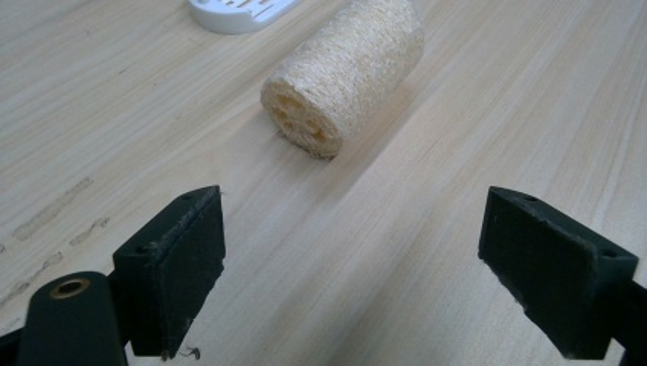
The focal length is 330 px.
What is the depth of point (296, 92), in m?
0.134
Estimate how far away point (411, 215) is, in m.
0.155
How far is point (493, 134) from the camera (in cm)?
17.8
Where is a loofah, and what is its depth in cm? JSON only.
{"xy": [342, 75], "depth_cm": 14.0}
